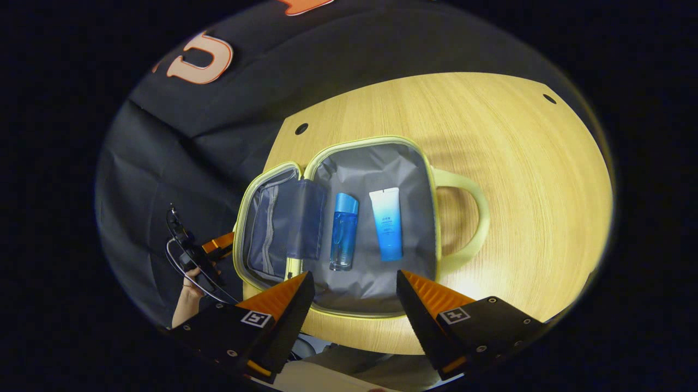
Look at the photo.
The spot at pixel (452, 102) has a depth from the camera of 29.3 centimetres.
By my estimate, the spot at pixel (395, 214) is 25.6 centimetres from the camera.
Of the two, the spot at pixel (246, 177) and the spot at pixel (475, 161), the farther is the spot at pixel (246, 177).
Along the camera's viewing axis, the spot at pixel (440, 254) is 17.2 centimetres out.
The spot at pixel (270, 151) sits 56.4 centimetres from the camera.
Along the camera's viewing axis, the spot at pixel (408, 293) is 11.1 centimetres out.
